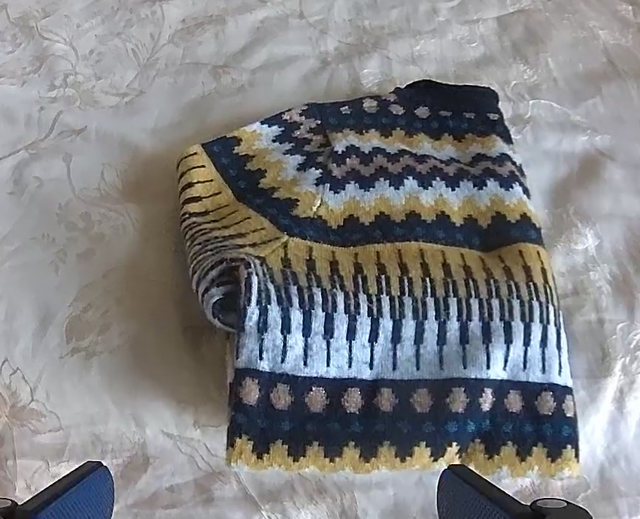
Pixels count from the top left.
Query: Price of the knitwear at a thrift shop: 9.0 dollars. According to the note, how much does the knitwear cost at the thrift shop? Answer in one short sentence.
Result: The knitwear costs 9.0 dollars.
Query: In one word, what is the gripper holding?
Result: Nothing
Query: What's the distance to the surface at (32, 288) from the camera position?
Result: 30.2 centimetres.
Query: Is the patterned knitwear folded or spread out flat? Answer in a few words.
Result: Folded up
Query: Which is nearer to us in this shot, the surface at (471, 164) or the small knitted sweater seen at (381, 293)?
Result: The small knitted sweater seen at (381, 293).
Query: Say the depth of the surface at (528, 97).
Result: 46.3 centimetres.
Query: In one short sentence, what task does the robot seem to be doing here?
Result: It seems to be folding or handling a garment.
